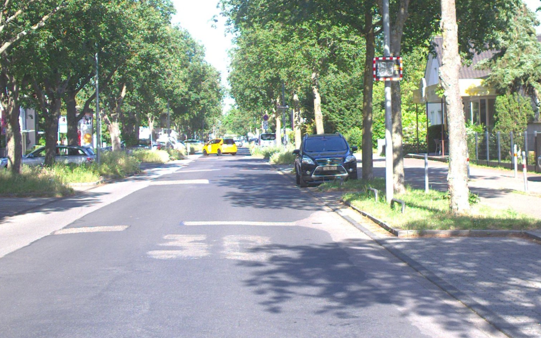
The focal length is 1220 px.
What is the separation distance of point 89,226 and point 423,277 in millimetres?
9536

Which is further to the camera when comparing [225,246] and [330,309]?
[225,246]

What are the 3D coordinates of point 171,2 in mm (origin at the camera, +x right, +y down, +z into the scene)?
(-4852, -8100, 59609)

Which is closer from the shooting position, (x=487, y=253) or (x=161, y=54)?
(x=487, y=253)

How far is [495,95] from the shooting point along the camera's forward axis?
55.6 metres

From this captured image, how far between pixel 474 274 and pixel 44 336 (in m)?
5.97

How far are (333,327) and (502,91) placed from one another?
1714 inches

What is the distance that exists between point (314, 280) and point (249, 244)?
398 centimetres

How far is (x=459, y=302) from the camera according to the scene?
11.5m

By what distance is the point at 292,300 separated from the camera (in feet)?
38.7

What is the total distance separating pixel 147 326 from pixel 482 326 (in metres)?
2.78

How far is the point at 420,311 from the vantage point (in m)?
10.9

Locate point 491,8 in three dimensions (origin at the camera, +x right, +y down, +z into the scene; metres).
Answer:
(6.26, -4.52, 34.55)

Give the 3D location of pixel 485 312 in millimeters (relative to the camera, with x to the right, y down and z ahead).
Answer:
(1909, 1272, 10851)

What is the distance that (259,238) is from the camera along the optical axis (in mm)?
18537

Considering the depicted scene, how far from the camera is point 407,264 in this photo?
15045 mm

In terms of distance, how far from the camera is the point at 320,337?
31.5 ft

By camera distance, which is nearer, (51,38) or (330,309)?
(330,309)

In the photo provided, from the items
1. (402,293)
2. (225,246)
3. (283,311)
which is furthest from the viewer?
(225,246)

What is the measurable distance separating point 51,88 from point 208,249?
37.1 m

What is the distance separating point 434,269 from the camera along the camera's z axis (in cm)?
1439

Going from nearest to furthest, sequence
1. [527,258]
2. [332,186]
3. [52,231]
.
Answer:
[527,258]
[52,231]
[332,186]

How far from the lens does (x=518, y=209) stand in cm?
2280
